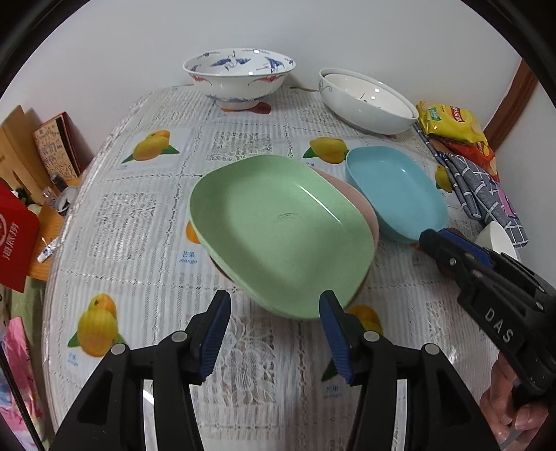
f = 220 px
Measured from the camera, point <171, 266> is 6.9 inches away.
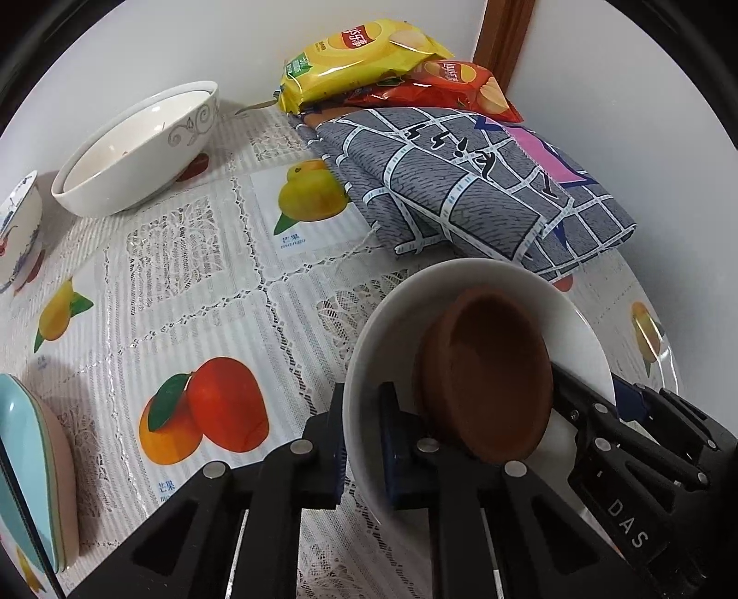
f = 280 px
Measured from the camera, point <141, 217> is 6.9 inches away.
